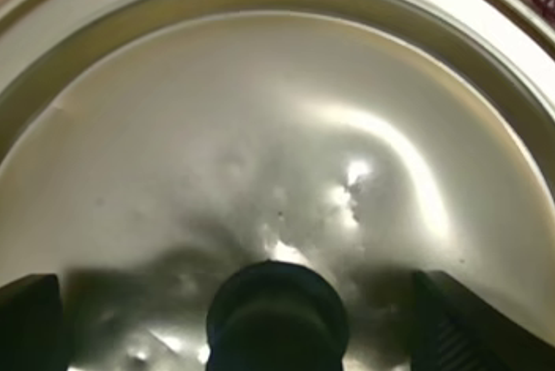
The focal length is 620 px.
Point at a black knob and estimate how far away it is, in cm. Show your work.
Pixel: (276, 351)
Opposite edges: (208, 354), (344, 354)
Apparent size = 344 - 208 = 136 px
True size ≈ 2.2 cm
Depth = focal length · true size / apparent size = 620 · 2.2 / 136 = 10.0 cm
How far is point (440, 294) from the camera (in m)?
0.10
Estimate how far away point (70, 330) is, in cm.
12.5
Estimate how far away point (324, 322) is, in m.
0.11
